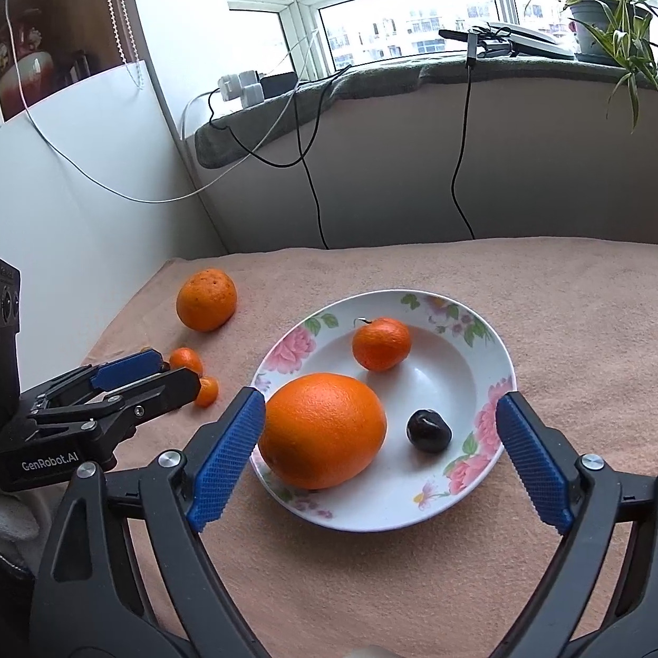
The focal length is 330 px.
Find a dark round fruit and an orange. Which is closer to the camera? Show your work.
Dark round fruit: at (427, 430), depth: about 17.2 cm
Orange: at (324, 421), depth: about 14.5 cm
Compare the depths: 14.5 < 17.2
Answer: orange
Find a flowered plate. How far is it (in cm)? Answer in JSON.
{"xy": [456, 371], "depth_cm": 21.0}
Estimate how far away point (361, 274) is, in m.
0.335
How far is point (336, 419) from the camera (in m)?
0.147
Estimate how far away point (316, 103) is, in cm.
38.8
